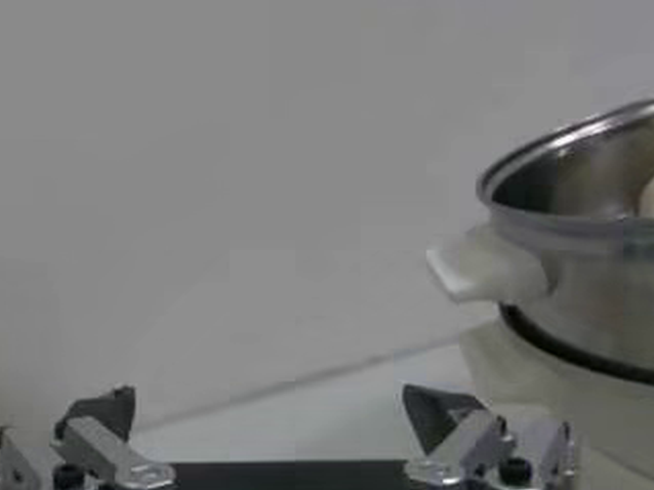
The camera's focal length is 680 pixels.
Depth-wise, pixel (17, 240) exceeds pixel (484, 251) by 12 inches.
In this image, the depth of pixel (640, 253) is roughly 11 inches.
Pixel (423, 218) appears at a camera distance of 28 inches.
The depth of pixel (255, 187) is 27 inches.
